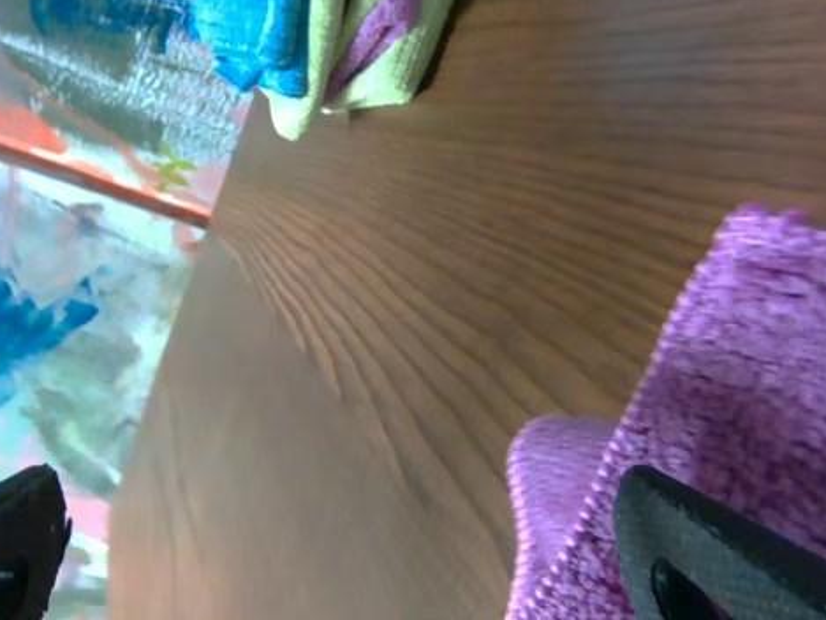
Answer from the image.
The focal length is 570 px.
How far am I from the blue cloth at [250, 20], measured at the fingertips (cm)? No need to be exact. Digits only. 33
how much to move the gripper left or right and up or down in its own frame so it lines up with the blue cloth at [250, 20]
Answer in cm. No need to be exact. left 5, up 8
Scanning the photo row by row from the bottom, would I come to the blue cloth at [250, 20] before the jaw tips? no
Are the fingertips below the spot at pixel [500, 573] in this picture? no
